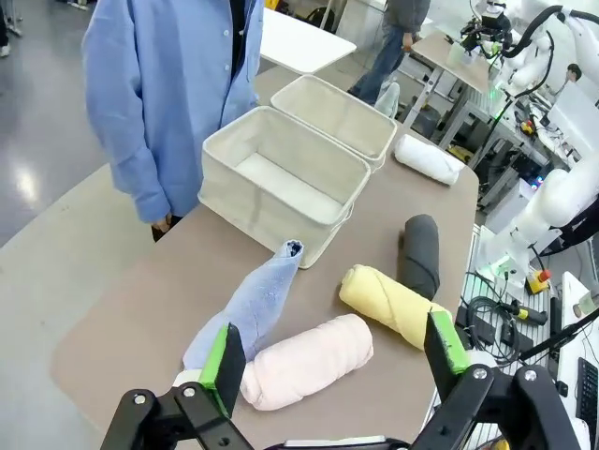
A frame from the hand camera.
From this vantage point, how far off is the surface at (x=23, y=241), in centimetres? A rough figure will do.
132 cm
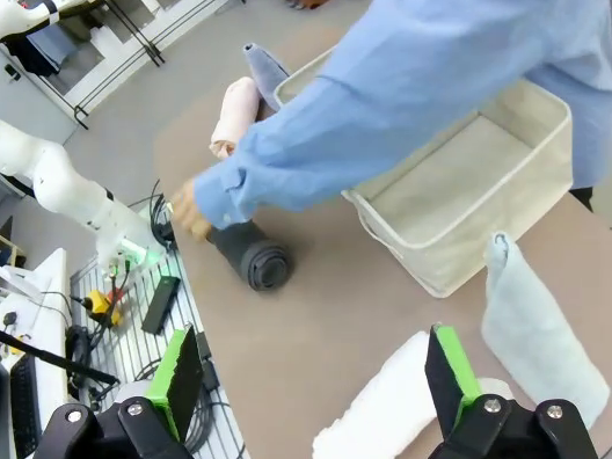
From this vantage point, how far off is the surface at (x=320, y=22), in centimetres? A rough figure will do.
108 cm
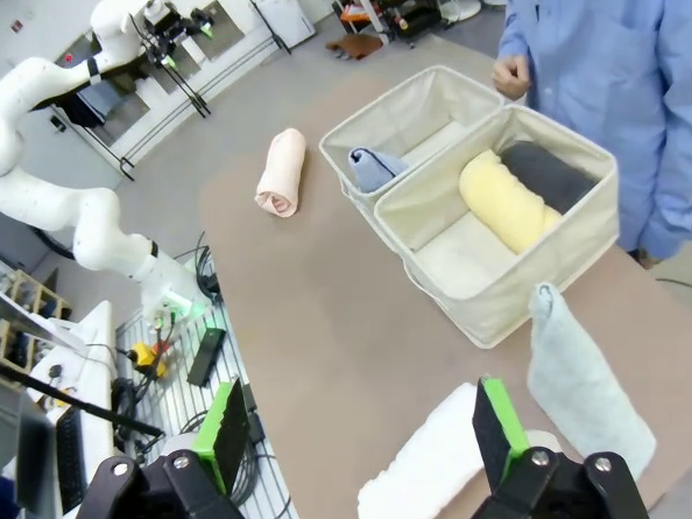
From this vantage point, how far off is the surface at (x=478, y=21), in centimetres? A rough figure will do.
272 cm
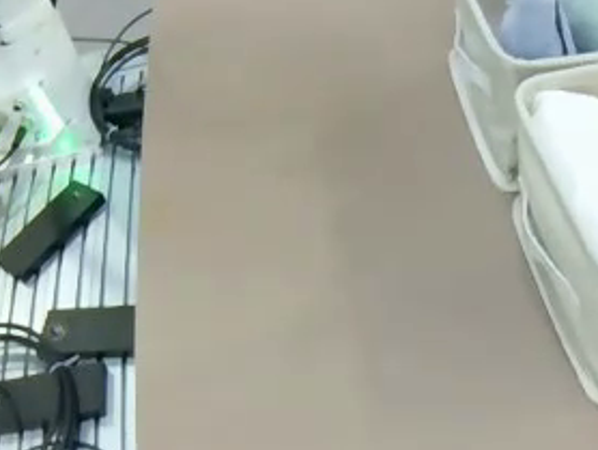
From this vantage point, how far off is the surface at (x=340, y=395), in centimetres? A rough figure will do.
58 cm
